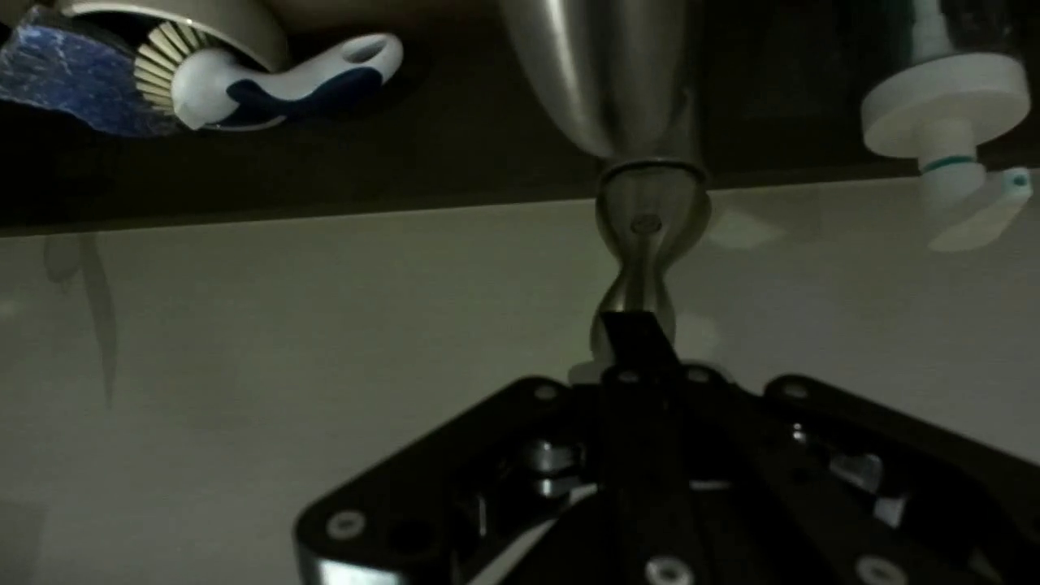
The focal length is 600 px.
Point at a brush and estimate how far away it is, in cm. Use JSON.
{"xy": [197, 86], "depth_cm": 35.1}
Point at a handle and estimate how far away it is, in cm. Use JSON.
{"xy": [348, 71], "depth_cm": 34.8}
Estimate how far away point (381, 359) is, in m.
0.391
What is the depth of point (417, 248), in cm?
40.3
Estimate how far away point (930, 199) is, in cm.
24.3
